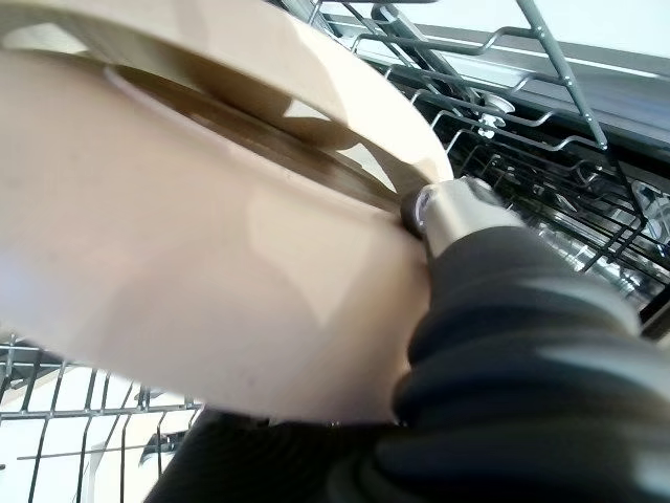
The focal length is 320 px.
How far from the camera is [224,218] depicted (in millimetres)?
70

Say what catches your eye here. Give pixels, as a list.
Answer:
- plate (210, 284)

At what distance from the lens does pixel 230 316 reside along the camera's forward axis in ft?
0.223

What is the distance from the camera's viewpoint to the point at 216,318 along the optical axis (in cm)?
6.7
